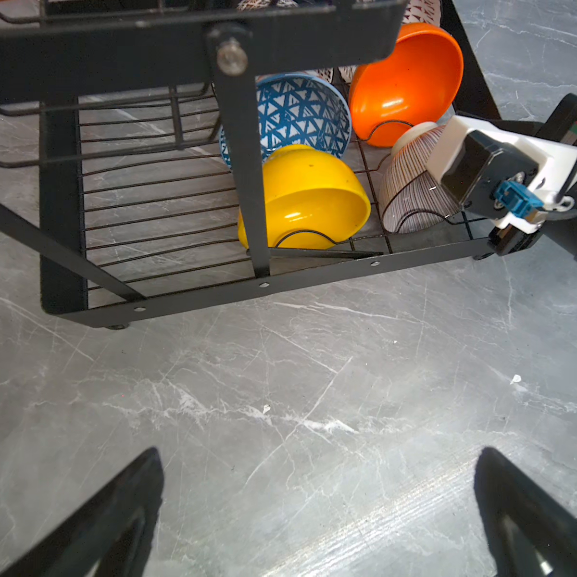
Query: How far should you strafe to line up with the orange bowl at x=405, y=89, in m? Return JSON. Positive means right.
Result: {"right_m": 0.085}
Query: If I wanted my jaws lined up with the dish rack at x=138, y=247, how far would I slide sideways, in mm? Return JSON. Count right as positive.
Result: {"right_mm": -179}
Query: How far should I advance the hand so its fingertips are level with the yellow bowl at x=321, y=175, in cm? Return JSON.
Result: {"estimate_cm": 17.1}
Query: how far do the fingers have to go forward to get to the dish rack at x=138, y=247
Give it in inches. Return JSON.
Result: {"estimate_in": 9.1}
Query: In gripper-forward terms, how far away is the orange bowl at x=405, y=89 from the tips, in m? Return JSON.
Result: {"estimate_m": 0.327}
